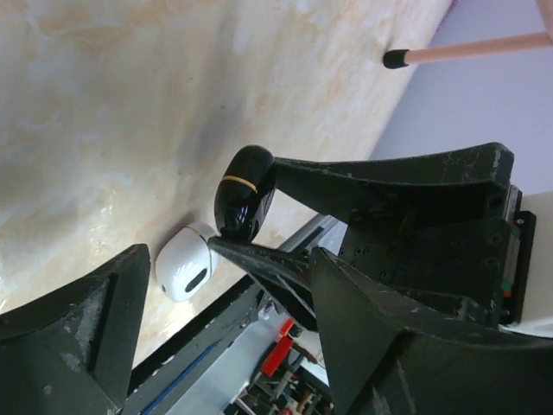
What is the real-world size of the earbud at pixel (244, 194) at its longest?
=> Around 1.9 inches, longest side.
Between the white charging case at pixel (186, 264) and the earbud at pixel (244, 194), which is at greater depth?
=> The farther one is the white charging case.
